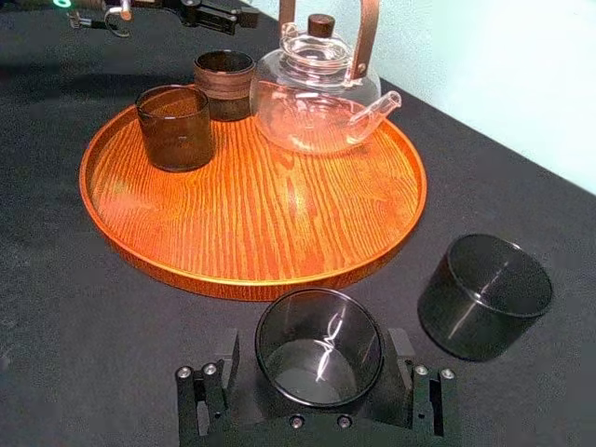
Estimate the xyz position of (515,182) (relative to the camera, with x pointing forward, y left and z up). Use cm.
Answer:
(39.4, -23.3, 5.0)

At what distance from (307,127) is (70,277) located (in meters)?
0.244

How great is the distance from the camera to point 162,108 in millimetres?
366

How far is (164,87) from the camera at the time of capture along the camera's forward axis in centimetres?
35.6

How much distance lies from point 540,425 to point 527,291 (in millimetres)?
79

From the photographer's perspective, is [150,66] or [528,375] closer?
[528,375]

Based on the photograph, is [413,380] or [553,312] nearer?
[413,380]

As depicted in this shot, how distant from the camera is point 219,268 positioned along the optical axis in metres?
0.278

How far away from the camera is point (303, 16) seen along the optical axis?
68.1cm

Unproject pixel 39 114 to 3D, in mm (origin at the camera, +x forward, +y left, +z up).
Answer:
(418, 300, 133)

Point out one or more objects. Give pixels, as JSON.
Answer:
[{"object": "glass", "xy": [318, 346]}]

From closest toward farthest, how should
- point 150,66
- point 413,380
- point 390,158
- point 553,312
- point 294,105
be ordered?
1. point 413,380
2. point 553,312
3. point 294,105
4. point 390,158
5. point 150,66

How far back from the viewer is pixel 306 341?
214 millimetres

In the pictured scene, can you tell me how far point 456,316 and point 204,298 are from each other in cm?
17.0

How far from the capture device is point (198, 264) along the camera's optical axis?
10.95 inches

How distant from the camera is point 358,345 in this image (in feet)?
0.645

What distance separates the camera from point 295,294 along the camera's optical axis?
20.0cm

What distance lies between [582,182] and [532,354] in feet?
0.854
